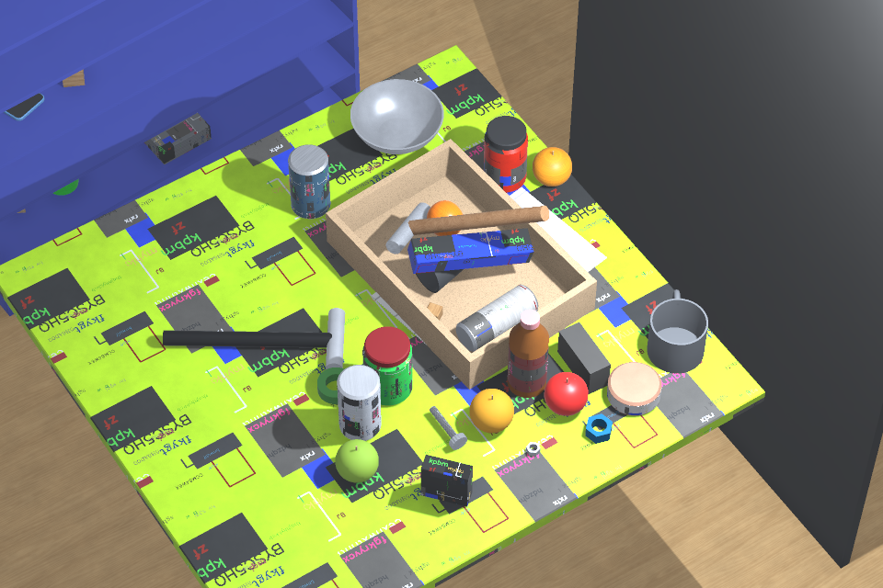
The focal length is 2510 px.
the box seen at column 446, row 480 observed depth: 3.81 meters
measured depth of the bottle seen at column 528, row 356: 3.89 meters
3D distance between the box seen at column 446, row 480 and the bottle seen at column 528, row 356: 0.24 meters
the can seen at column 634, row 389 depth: 3.95 meters
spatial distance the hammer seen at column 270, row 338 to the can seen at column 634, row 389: 0.59 meters
